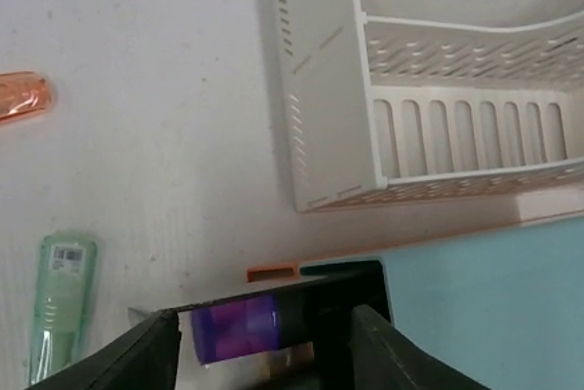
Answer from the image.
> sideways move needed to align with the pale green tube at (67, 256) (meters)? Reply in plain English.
The TCP must translate sideways to align with the pale green tube at (67, 256), by 0.102 m to the left.
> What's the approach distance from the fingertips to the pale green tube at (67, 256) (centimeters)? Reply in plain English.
The along-axis distance from the fingertips to the pale green tube at (67, 256) works out to 8.8 cm.
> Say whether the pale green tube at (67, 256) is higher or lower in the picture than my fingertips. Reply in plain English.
The pale green tube at (67, 256) is higher in the picture.
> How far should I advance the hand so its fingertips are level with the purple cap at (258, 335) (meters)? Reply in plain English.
Depth-wise, along the approach, the purple cap at (258, 335) lies in front of the fingers by 0.021 m.
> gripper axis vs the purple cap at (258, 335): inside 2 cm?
No
